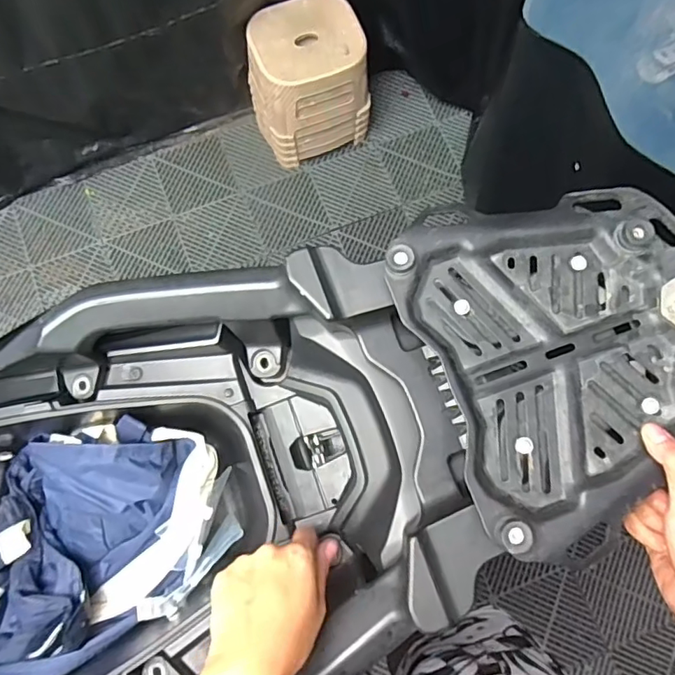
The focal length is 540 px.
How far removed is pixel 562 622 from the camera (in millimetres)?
1289

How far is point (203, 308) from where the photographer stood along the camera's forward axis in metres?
0.495

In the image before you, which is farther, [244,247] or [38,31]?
[244,247]

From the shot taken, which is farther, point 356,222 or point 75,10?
point 356,222

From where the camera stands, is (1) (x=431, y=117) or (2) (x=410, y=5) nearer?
(2) (x=410, y=5)

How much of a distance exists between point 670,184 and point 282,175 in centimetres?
100.0

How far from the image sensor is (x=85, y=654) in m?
0.569

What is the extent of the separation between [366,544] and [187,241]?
1170mm

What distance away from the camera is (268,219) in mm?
1504

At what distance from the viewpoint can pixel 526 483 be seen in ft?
1.389

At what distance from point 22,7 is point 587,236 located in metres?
1.028

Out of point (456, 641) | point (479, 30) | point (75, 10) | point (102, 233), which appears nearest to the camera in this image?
point (456, 641)

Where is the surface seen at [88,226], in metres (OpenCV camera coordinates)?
(-0.688, -0.307, 1.477)

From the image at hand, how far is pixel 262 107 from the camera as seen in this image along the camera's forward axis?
1.364 meters

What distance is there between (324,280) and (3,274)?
1.329 m

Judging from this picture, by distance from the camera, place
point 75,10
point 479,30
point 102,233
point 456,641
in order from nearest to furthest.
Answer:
point 456,641 < point 75,10 < point 479,30 < point 102,233

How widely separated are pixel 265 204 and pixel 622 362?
48.03 inches

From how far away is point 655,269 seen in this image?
0.442 meters

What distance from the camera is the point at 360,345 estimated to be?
0.480 metres

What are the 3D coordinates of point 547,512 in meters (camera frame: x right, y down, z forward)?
(0.157, 0.130, 0.410)

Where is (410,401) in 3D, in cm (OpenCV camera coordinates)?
(6.3, 5.5, 46.9)

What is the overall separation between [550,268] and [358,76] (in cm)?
100.1

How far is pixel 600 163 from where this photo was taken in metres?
0.876
